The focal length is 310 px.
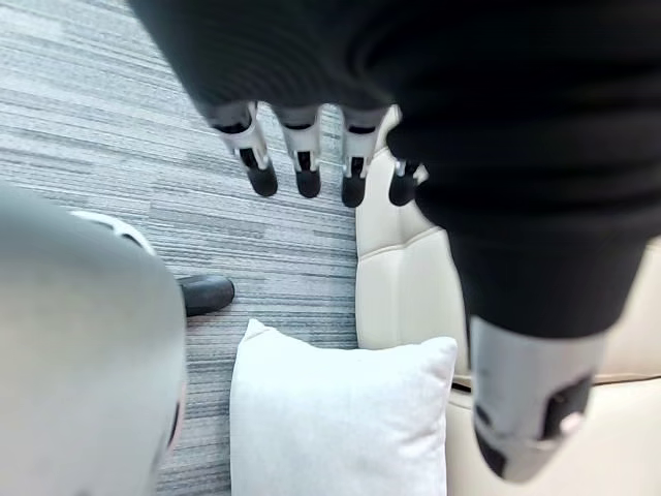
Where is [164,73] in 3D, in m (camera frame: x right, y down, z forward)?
(-0.317, -0.334, 0.573)

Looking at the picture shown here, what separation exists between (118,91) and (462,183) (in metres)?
0.680

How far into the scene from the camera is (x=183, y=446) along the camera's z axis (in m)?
0.506

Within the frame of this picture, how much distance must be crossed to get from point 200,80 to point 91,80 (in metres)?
0.633

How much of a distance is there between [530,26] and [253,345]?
0.558 metres

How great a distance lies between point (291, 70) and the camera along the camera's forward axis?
0.234 ft

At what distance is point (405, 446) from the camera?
323 millimetres

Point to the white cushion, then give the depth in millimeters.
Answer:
(340,419), 352 millimeters

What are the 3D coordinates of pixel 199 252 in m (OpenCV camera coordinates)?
(-0.249, -0.008, 0.562)

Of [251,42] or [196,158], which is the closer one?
[251,42]

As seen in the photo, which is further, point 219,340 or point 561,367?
point 219,340

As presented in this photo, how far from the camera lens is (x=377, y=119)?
4.85 inches

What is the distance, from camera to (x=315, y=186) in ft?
0.638

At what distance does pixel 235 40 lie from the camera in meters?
0.065

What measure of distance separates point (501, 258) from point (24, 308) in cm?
13.3

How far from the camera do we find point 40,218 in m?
0.110

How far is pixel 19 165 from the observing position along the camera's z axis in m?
0.466

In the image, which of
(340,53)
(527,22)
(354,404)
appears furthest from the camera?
(354,404)
